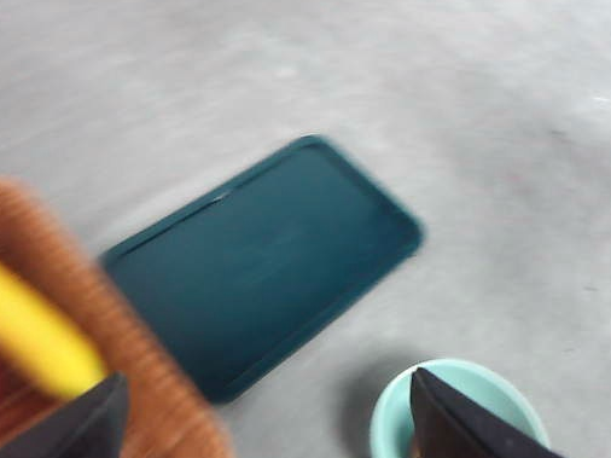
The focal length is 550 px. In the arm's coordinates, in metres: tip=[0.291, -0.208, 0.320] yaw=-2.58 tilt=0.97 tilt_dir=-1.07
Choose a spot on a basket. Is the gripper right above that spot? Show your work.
Basket: pixel (167, 448)
Spot straight below the gripper: below the image
Gap right in the image ~ -0.050 m
Gap up in the image ~ 0.060 m
Image right, in the arm's axes = (cos(yaw), sin(yaw)) = (cos(-2.58), sin(-2.58)) = (-0.846, -0.533)
Image up, in the arm's axes = (-sin(yaw), cos(yaw)) = (0.533, -0.846)
Move = gap right * image right + gap up * image up = -0.050 * (-0.846, -0.533) + 0.060 * (0.533, -0.846) = (0.074, -0.024) m
Goal = tip + move = (0.291, -0.208) + (0.074, -0.024) = (0.365, -0.232) m
Distance to move = sqrt(0.074**2 + (-0.024)**2) = 0.078 m
Lined up (within 0.02 m)? 0.078 >= 0.02, so no
